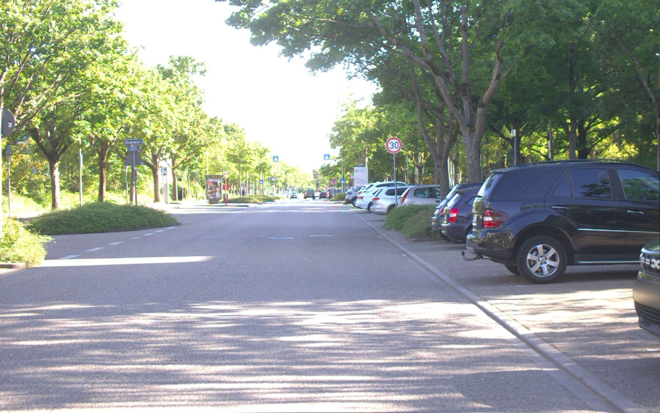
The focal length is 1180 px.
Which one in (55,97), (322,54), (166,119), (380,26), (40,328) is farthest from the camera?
(166,119)

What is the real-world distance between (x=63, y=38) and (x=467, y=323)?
3194 cm

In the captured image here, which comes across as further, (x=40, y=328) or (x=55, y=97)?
(x=55, y=97)

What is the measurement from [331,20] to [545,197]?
17.1m

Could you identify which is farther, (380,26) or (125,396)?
(380,26)

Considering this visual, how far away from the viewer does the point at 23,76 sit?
45081 mm

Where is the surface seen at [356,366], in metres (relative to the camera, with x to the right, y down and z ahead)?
(0.25, 1.38, 9.99)

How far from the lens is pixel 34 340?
11.5m

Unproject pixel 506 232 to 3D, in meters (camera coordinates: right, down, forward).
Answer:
(2.62, 0.44, 17.29)

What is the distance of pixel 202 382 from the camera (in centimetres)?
906

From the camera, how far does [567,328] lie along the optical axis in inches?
476

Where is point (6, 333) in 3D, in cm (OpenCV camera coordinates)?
(-334, 135, 1221)

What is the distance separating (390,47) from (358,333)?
26205 millimetres

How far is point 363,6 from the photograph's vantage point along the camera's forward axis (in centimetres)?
2951

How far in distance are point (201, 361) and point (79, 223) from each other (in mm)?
32144

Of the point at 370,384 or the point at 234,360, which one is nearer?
the point at 370,384

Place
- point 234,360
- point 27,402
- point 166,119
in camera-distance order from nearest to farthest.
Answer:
1. point 27,402
2. point 234,360
3. point 166,119

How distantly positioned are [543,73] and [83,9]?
17228 mm

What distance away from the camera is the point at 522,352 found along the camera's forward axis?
1073 centimetres

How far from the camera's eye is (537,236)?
17320mm

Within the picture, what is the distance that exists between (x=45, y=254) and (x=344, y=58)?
57.2 ft

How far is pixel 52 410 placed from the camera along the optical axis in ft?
26.1

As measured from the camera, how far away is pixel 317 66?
41.2m
